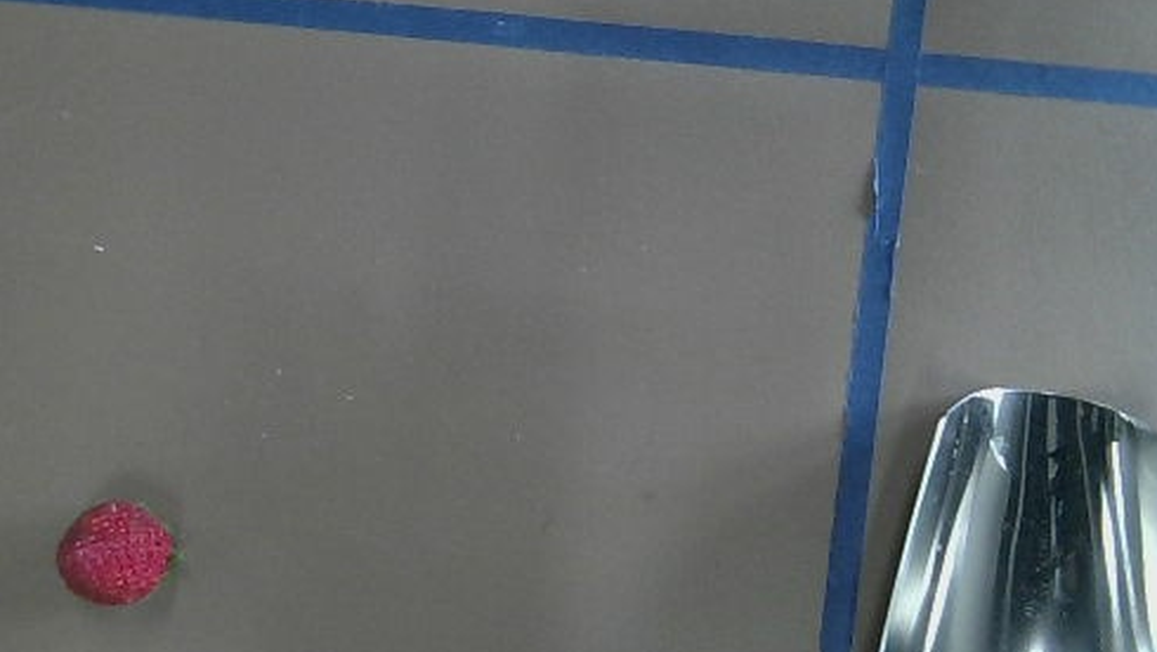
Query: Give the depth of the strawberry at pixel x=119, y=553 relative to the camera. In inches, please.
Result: 12.5 inches, roughly.
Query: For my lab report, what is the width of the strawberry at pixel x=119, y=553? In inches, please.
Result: It measures about 1.2 inches.
